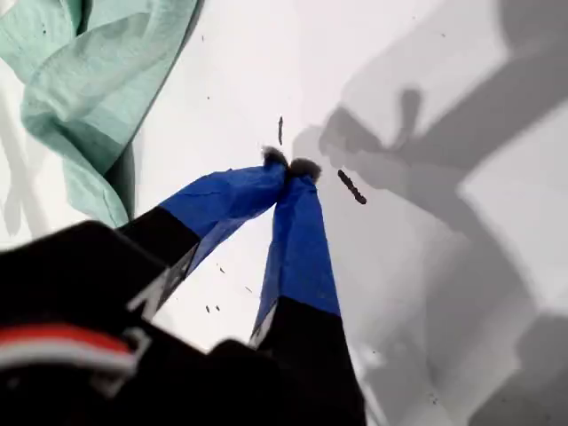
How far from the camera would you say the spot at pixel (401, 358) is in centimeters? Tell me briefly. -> From the lens, the spot at pixel (401, 358) is about 15.9 cm away.
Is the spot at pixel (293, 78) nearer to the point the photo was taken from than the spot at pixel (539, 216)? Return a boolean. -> False
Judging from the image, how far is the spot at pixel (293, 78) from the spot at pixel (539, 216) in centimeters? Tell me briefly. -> distance from the spot at pixel (293, 78) to the spot at pixel (539, 216) is roughly 9.1 cm
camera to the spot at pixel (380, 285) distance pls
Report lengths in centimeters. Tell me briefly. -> The spot at pixel (380, 285) is at a depth of 15.7 cm.
